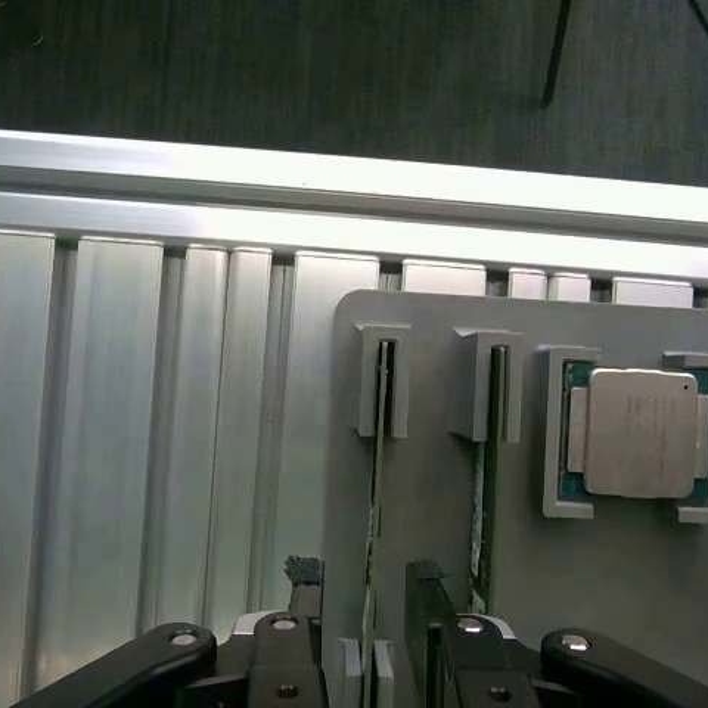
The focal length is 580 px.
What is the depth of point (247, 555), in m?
0.209
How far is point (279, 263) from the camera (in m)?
0.217
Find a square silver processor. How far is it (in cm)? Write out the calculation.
Location: (640, 409)
Opposite edges: (638, 498), (645, 371)
Size in pixels = sqrt((645 - 638)^2 + (498 - 371)^2) = 127 px
Real size: about 4.3 cm
Distance from the camera = focal length * real size / size in pixels = 580 * 4.3 / 127 = 19.6 cm
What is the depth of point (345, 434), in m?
0.207
